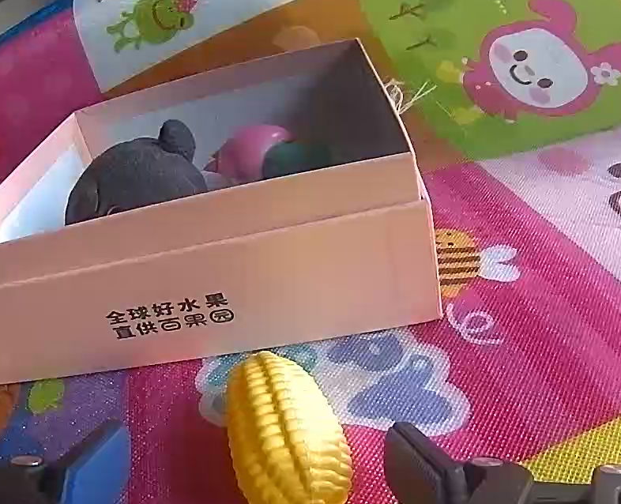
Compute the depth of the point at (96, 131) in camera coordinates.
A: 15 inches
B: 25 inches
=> A
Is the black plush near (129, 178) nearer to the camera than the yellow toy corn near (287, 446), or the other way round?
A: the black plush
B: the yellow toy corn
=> B
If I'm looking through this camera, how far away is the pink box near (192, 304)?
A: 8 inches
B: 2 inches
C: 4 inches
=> A
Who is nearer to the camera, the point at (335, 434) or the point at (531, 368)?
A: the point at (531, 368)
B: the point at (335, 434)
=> B
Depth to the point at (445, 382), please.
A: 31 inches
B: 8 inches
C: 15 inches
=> B
